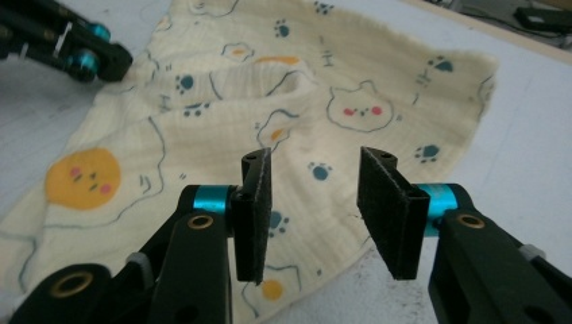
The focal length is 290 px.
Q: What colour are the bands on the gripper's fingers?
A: Shiny turquoise blue
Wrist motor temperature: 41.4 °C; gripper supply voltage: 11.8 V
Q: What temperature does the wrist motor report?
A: The wrist motor reports a temperature of 41.4 °C.
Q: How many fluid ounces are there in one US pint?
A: There are 16 US fluid ounces in one US pint.
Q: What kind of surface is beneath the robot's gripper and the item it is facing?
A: A flat, whitish surface
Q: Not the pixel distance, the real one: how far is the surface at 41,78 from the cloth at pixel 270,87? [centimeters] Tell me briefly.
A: Roughly 18.4 cm.
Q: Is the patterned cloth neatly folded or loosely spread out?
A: The cloth is loosely spread out with some wrinkles.
